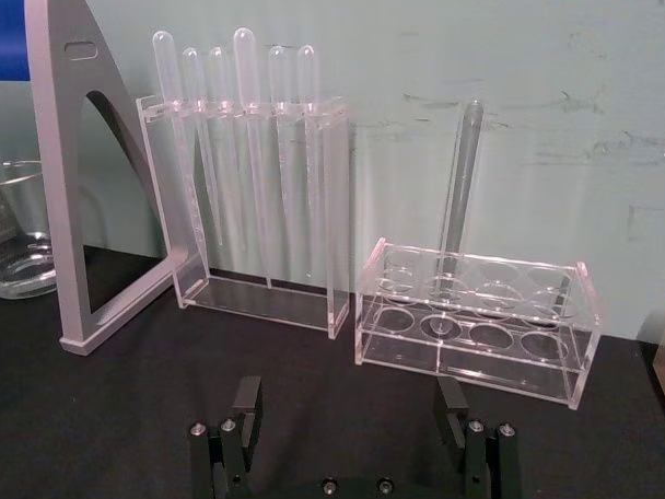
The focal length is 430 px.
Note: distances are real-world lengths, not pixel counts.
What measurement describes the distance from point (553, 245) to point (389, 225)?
13.1 cm

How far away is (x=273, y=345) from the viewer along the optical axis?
1.151 ft

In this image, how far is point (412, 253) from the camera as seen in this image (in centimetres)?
37.2

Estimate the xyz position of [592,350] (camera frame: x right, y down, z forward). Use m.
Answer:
(0.162, 0.063, 0.267)

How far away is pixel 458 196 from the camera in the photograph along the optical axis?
345 mm

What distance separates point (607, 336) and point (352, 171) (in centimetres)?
25.1

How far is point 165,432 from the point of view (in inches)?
10.85

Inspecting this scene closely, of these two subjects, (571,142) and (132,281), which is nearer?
(571,142)

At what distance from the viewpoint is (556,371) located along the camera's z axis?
31.0 centimetres

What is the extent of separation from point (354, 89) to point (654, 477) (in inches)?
12.50

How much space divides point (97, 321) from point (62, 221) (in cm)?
9.2

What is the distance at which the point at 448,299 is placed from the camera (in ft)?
1.188

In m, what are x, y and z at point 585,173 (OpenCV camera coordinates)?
(0.180, -0.054, 0.306)

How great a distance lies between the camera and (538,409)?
0.287 m

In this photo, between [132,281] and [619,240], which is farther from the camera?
[132,281]

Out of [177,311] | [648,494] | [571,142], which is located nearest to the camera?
[648,494]

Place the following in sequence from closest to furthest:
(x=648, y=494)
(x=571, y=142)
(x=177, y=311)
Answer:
1. (x=648, y=494)
2. (x=571, y=142)
3. (x=177, y=311)

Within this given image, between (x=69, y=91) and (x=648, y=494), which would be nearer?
(x=648, y=494)

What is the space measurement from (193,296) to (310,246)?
0.120m

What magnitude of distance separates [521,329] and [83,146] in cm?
47.0

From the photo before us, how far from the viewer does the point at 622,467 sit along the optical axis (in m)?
0.249

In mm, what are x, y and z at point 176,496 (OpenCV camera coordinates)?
(-87, 138, 237)

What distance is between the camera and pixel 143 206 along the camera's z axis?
468 millimetres
